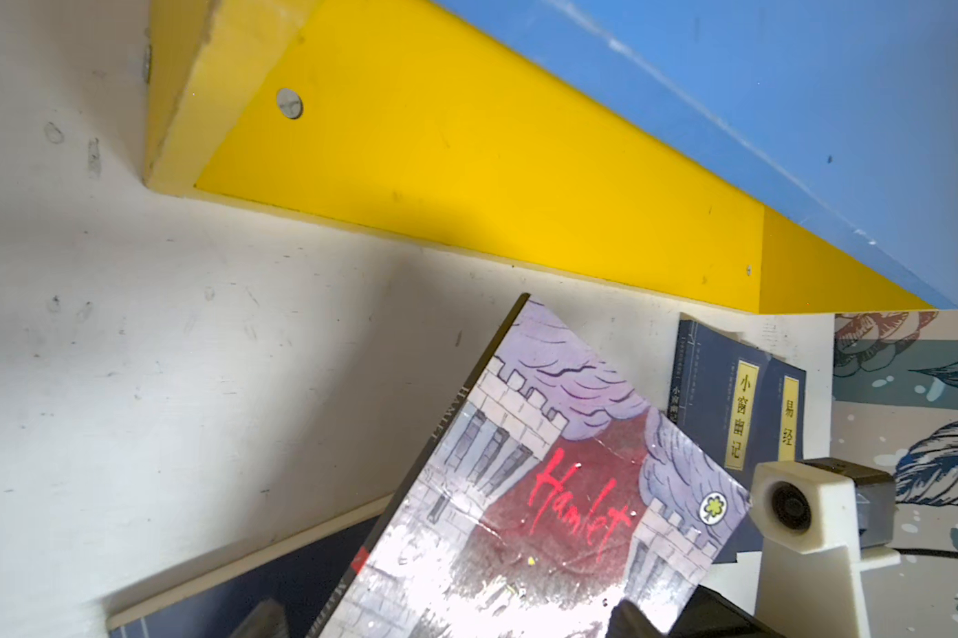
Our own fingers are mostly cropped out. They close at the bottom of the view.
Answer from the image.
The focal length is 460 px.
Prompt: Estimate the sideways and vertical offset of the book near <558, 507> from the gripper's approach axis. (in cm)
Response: 4.2 right / 3.1 down

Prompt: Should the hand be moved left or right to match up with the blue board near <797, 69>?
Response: right

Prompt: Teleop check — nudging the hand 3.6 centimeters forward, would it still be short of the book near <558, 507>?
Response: Yes.

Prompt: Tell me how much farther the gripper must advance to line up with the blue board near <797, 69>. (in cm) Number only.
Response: 7.4

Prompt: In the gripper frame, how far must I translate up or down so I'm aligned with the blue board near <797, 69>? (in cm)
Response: 9.6 up

